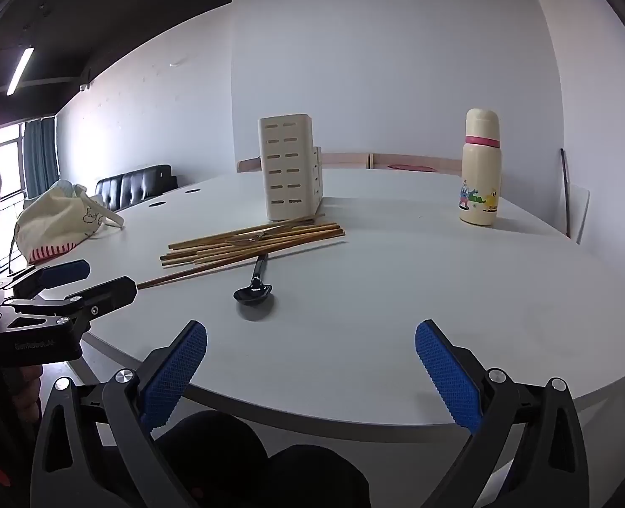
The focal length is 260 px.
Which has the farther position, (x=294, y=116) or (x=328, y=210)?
(x=328, y=210)

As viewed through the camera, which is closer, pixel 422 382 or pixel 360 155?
pixel 422 382

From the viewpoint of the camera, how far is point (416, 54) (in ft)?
4.11

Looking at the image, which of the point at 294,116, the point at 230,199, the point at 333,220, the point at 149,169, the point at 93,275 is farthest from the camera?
the point at 149,169

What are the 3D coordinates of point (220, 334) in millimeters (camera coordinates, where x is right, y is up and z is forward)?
(-65, -56, 167)

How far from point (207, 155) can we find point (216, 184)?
5.197 feet

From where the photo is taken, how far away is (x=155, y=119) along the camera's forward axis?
7.145 feet

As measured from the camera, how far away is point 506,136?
129.7 centimetres

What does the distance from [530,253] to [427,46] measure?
1.76 metres

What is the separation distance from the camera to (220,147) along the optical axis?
2.13 m

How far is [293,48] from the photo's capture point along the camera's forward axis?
144.2 centimetres

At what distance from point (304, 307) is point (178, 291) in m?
0.12

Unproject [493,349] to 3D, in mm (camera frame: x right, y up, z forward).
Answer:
(120, -64, 132)

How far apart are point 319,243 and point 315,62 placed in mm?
1757

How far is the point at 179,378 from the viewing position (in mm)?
79

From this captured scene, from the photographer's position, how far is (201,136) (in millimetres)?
2126

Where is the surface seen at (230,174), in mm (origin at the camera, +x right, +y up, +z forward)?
(-406, 391, 1189)

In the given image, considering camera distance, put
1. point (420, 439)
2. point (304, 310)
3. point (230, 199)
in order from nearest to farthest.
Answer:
point (420, 439)
point (304, 310)
point (230, 199)

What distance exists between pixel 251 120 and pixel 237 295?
191.9 centimetres

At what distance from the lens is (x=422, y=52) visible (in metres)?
1.23

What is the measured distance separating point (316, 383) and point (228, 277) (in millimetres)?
151

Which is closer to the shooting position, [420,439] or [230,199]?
[420,439]

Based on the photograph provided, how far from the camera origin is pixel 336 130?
5.387 feet
